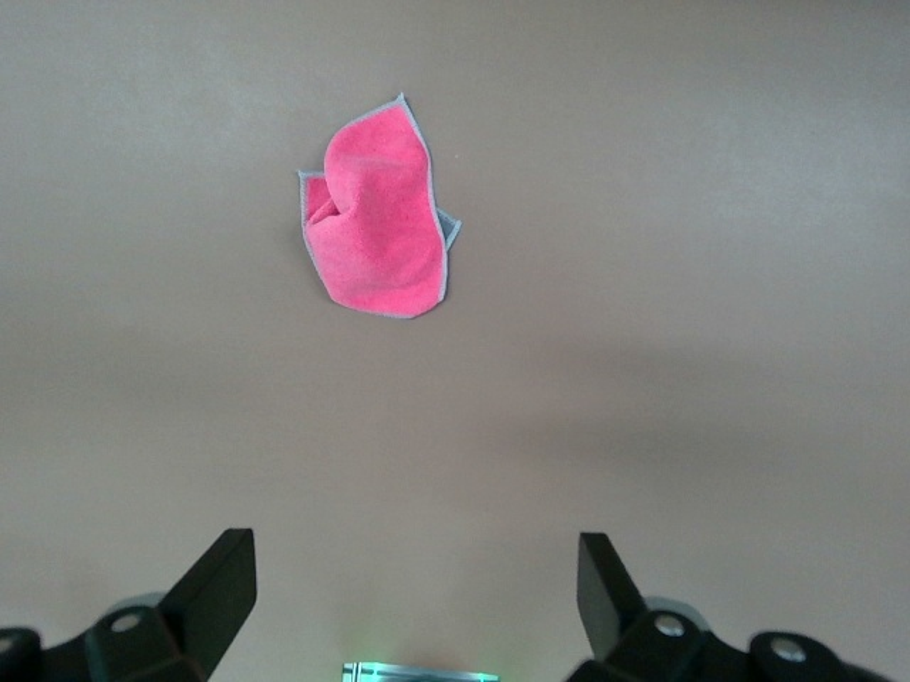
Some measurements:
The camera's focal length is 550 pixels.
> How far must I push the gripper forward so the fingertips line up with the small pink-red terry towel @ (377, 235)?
~14.3 inches.
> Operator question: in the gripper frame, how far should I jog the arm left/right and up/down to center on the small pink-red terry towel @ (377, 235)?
Left by 2.4 inches, up by 4.7 inches.
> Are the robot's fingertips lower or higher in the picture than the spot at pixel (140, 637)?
Higher.
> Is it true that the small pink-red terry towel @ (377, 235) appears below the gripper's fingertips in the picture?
No.
